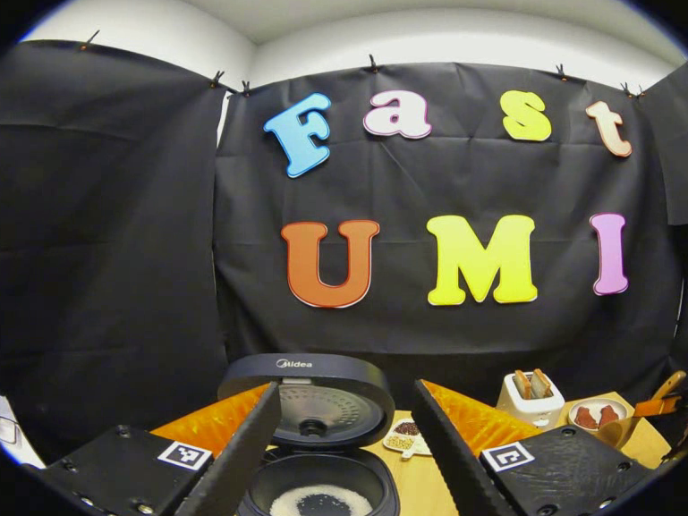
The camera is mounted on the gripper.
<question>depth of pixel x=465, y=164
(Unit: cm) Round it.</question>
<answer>Roughly 77 cm.</answer>
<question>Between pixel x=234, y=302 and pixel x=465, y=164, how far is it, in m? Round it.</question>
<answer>I get 0.91 m.</answer>
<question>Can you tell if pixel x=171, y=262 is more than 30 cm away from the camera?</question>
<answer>yes</answer>
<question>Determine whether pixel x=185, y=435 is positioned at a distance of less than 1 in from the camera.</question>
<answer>no</answer>
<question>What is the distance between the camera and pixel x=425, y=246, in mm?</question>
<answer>Somewhere near 801 mm.</answer>
